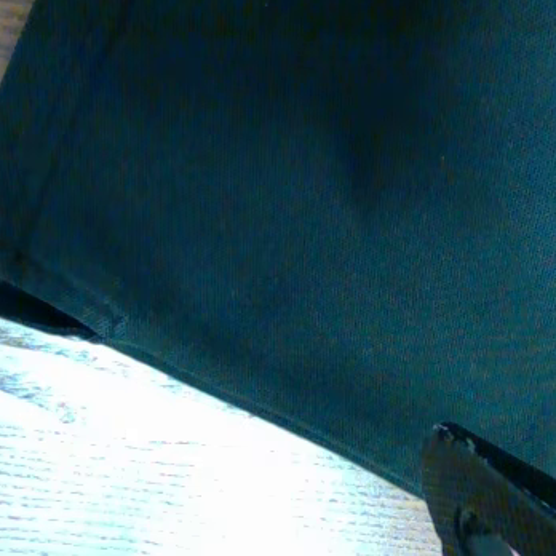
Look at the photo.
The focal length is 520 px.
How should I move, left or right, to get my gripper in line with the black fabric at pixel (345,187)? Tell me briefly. The answer is right.
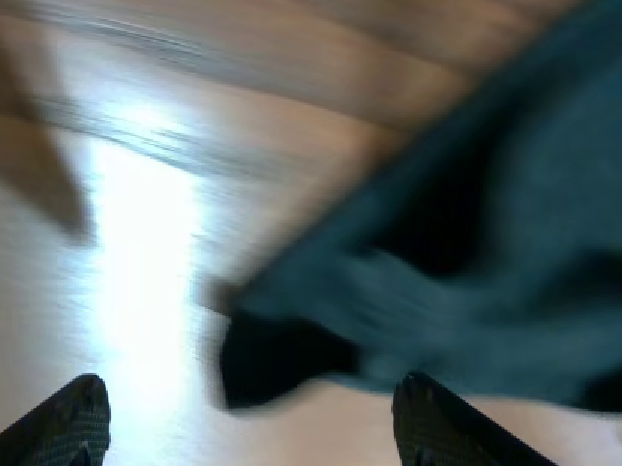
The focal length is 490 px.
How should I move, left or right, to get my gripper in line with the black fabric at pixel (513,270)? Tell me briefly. The answer is right.
